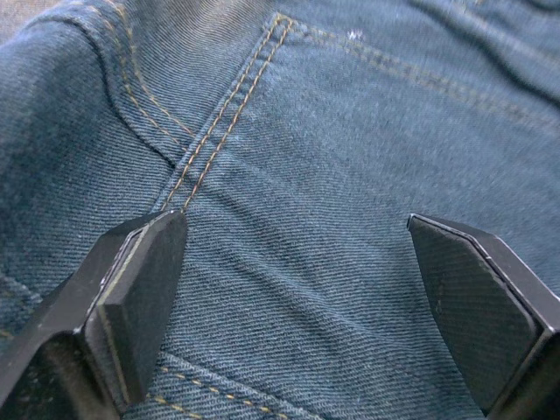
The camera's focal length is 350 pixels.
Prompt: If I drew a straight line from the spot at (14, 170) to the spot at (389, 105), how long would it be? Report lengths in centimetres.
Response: about 12.0 centimeters

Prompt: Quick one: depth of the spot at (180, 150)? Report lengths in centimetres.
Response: about 10.7 centimeters

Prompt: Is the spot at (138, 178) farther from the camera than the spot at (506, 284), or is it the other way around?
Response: the spot at (138, 178)

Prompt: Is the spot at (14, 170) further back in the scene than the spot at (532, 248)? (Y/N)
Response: N

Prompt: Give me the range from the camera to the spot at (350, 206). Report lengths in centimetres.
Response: about 11.2 centimeters

